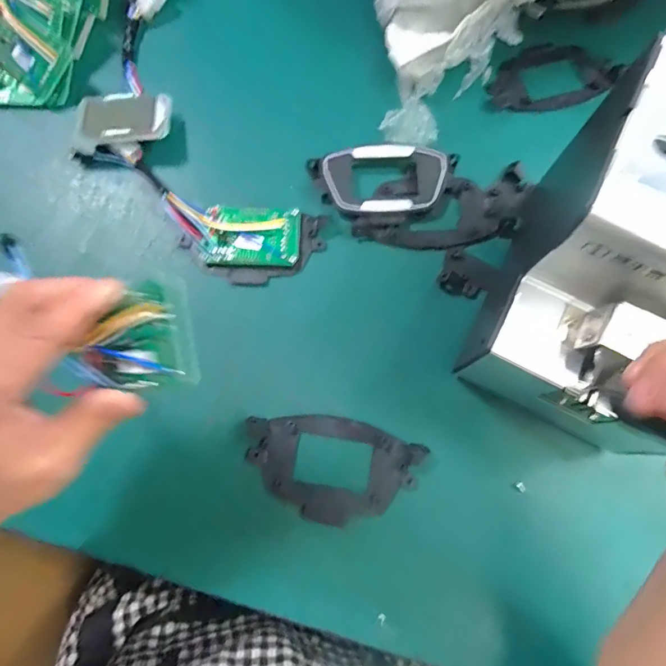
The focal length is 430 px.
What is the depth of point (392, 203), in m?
0.347
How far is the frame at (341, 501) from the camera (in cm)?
30.1
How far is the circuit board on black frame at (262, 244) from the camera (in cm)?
33.6
